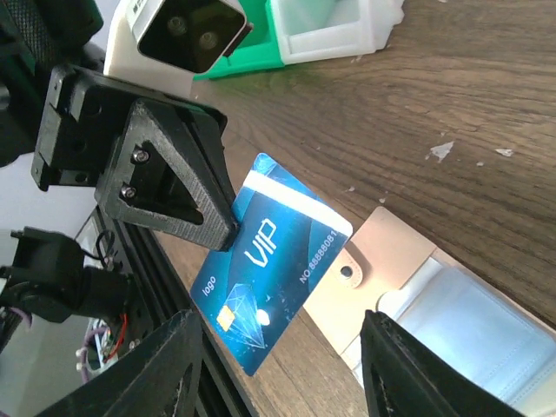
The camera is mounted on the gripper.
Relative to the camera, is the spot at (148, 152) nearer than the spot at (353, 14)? yep
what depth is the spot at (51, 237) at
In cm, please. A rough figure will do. 38cm
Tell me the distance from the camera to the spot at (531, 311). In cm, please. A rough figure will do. 19cm
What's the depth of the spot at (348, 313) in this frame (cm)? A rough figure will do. 25cm
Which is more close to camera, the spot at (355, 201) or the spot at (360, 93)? the spot at (355, 201)
